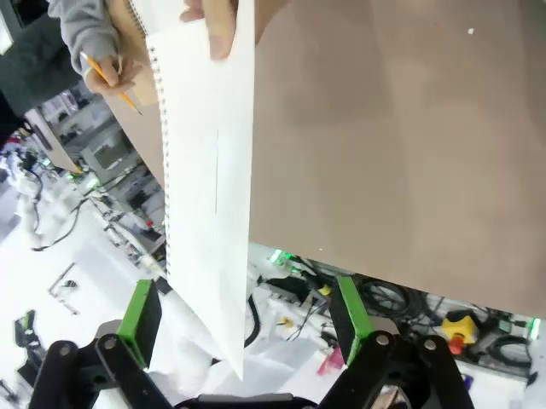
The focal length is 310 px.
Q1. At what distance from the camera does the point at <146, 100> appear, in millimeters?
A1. 544 millimeters

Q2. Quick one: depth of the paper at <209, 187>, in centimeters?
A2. 19.7 centimeters

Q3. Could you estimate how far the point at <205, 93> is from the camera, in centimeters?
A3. 19.0 centimeters

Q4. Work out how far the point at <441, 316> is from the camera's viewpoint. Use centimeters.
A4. 68.6 centimeters

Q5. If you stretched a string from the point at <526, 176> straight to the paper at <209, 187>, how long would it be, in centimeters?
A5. 28.4 centimeters

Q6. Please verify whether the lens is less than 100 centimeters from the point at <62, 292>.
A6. no

